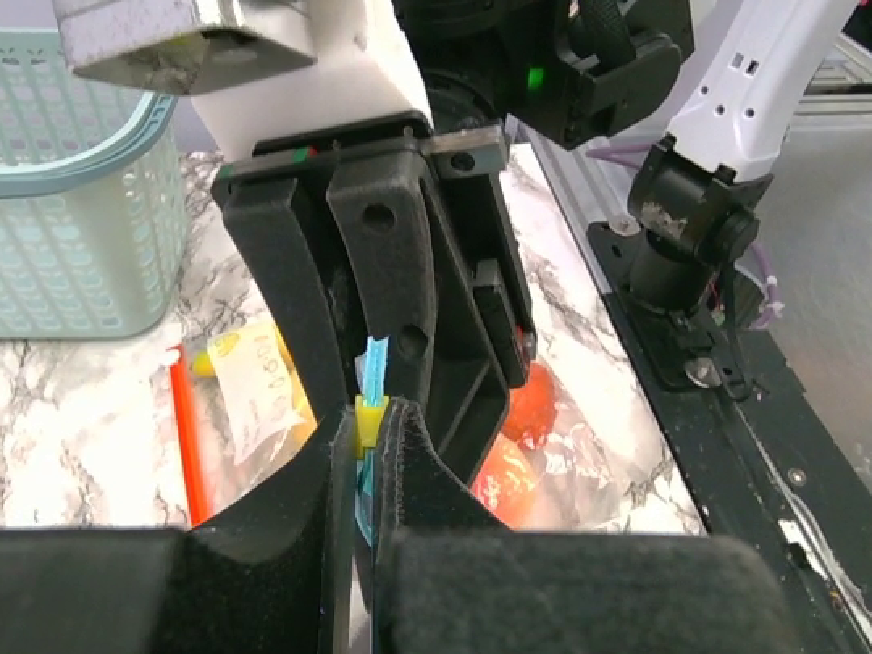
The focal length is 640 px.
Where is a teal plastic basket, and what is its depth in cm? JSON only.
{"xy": [36, 225], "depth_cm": 38.6}
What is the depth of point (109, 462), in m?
0.423
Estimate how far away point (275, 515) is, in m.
0.081
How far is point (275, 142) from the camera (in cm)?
16.5
